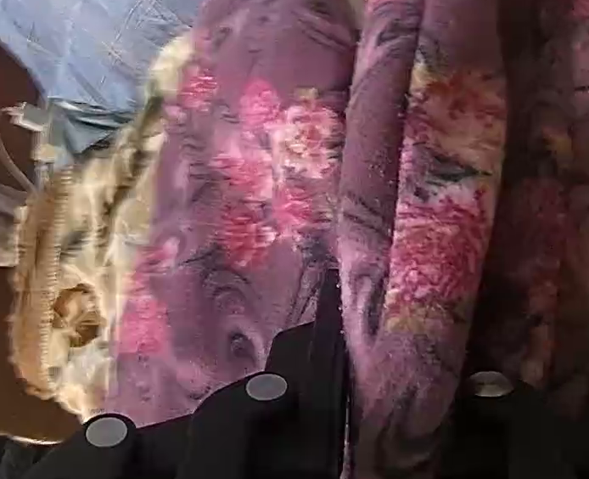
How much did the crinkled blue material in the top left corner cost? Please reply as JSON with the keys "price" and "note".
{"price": null, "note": "The photo doesn't show what it cost, so I can't tell."}
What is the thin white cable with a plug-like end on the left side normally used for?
A cable like that is normally used to carry power or data between devices.
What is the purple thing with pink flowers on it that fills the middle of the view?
It is soft, floral-patterned fabric, though I can't tell what item it has been made into.
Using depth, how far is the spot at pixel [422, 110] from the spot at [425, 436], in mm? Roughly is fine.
Around 58mm.
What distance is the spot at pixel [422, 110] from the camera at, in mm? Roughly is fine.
Around 93mm.
